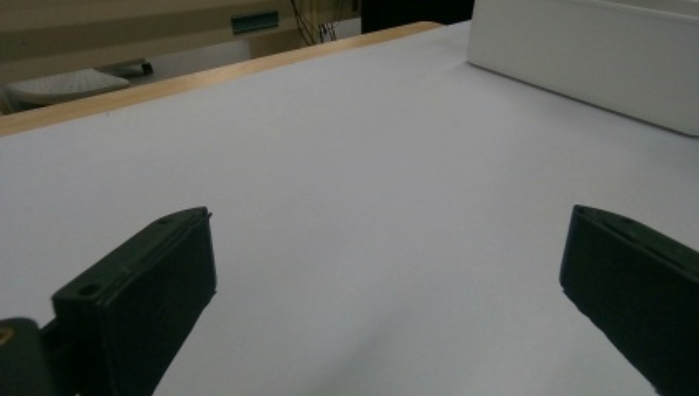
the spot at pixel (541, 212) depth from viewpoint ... 24.4 cm
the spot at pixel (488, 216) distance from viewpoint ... 23.8 cm
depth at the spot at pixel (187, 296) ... 7.7 cm
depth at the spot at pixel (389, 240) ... 21.9 cm
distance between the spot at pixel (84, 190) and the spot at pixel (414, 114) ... 27.7 cm
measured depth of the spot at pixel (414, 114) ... 34.8 cm
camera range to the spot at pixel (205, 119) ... 32.6 cm
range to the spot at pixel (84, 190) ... 24.4 cm
